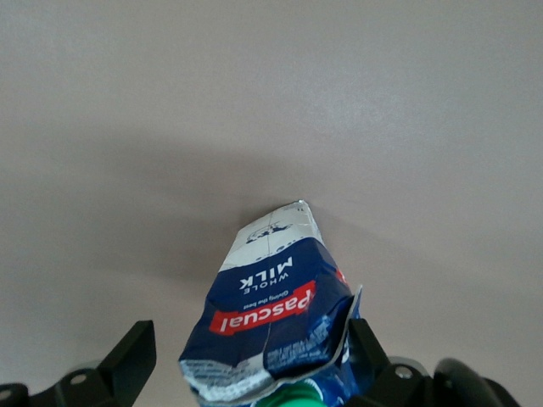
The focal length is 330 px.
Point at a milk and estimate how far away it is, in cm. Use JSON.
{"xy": [271, 288], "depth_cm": 17.8}
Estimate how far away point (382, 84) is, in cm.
29.0
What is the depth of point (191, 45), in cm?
28.6
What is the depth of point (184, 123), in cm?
30.1
